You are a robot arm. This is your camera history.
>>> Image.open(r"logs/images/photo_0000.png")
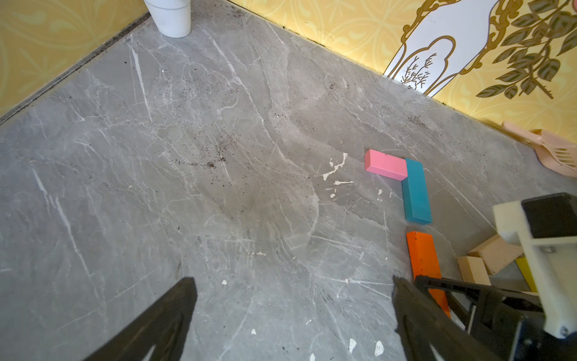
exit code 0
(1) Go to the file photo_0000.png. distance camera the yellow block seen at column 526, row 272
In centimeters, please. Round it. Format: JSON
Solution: {"answer_cm": 28}
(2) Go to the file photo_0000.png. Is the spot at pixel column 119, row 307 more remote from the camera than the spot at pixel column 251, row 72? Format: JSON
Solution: {"answer": false}
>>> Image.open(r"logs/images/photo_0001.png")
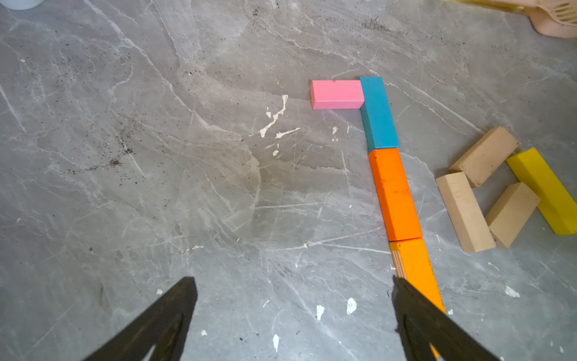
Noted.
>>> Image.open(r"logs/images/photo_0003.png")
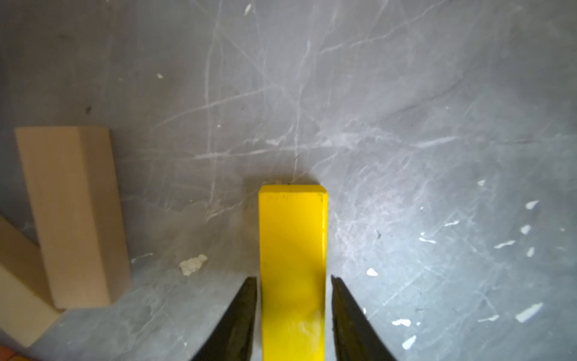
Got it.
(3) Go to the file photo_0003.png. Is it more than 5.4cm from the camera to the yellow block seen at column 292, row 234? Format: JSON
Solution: {"answer": true}
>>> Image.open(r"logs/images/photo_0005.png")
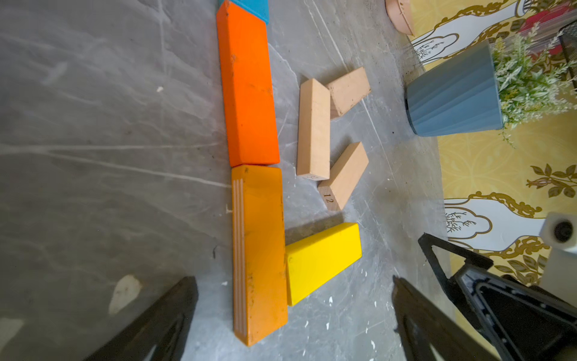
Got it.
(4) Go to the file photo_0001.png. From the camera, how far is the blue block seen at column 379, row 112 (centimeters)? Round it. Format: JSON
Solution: {"answer_cm": 23}
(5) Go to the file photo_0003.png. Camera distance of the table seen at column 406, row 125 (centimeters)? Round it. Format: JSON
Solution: {"answer_cm": 10}
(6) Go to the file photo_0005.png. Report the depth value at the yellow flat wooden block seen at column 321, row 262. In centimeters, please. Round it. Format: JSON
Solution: {"answer_cm": 14}
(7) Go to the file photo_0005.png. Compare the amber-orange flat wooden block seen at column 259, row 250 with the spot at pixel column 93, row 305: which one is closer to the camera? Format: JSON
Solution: {"answer": "spot at pixel column 93, row 305"}
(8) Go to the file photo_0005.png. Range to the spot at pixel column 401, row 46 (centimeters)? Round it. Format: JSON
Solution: {"answer_cm": 42}
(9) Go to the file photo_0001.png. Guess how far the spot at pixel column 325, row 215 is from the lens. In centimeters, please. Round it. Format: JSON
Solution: {"answer_cm": 21}
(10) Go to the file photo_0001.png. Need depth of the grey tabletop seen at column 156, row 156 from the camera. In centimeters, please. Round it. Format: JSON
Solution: {"answer_cm": 21}
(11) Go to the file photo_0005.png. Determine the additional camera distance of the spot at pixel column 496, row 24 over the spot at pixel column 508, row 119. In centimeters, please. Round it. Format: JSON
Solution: {"answer_cm": 17}
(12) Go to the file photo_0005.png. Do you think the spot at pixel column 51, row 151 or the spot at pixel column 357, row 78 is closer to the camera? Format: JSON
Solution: {"answer": "spot at pixel column 51, row 151"}
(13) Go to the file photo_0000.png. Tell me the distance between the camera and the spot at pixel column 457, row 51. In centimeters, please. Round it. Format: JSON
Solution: {"answer_cm": 38}
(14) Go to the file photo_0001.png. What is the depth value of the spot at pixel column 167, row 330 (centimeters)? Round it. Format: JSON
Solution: {"answer_cm": 8}
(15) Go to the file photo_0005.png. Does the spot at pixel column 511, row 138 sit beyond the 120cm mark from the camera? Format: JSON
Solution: {"answer": false}
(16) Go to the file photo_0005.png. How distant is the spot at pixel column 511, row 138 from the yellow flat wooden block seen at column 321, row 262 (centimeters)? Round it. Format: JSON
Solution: {"answer_cm": 65}
